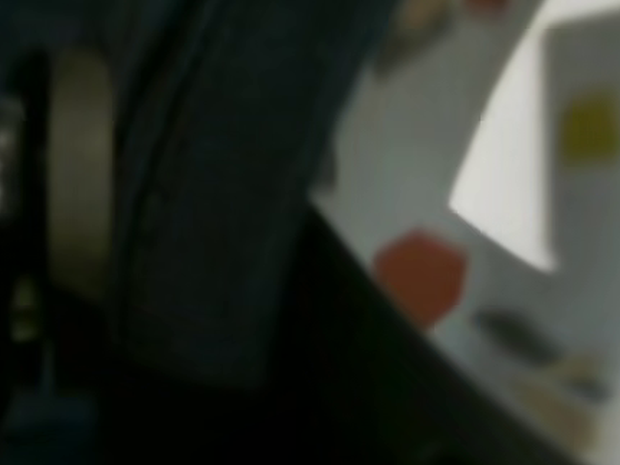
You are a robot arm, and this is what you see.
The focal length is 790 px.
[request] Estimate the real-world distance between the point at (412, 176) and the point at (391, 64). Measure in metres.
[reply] 0.015 m
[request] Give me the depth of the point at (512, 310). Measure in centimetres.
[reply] 11.3 cm
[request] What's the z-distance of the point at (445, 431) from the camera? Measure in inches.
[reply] 2.6 in
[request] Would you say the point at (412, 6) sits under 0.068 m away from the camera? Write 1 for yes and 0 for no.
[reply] 0
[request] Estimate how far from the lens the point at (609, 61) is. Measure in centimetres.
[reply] 9.7 cm
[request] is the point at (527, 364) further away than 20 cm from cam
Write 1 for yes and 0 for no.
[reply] 0
